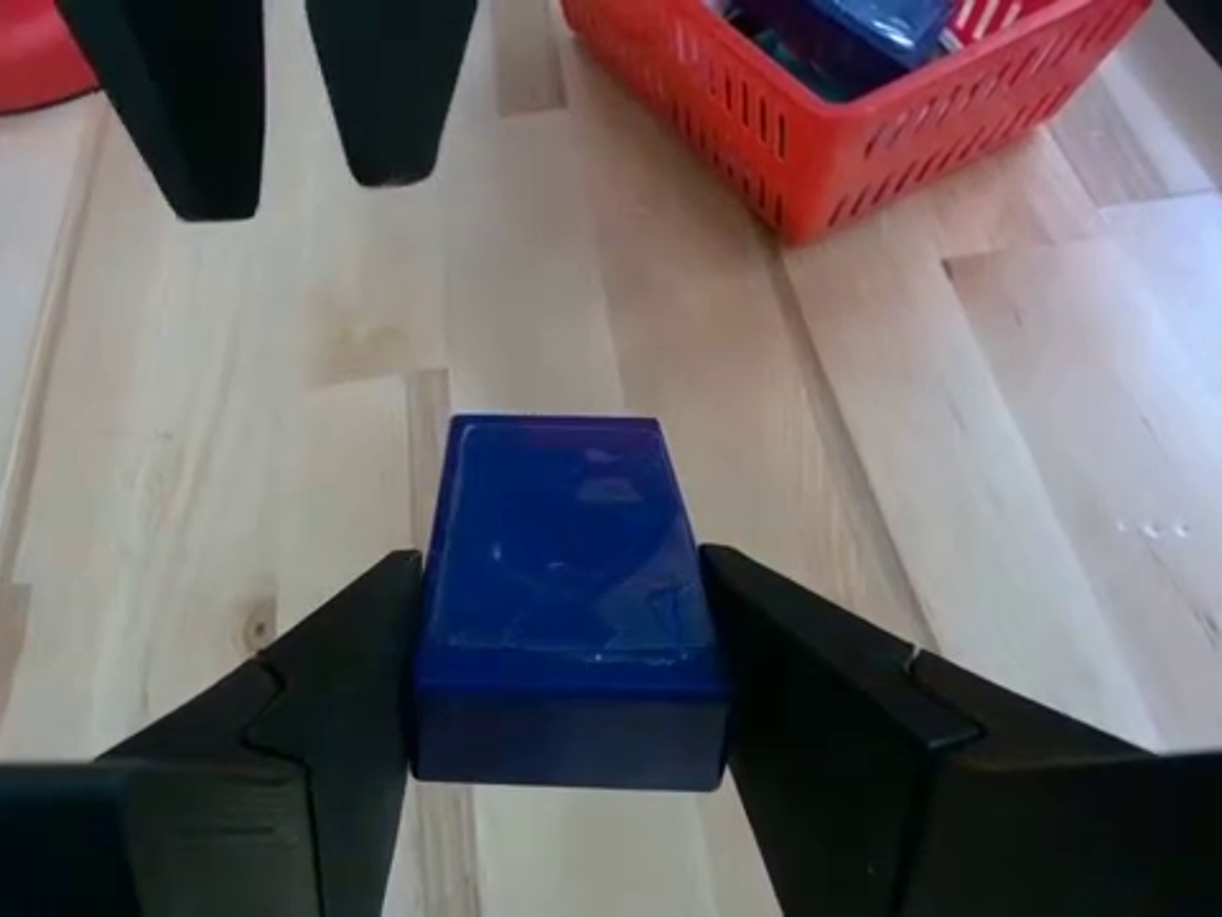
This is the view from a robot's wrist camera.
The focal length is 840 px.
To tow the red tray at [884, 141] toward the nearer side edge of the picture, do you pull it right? yes
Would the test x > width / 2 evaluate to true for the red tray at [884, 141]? yes
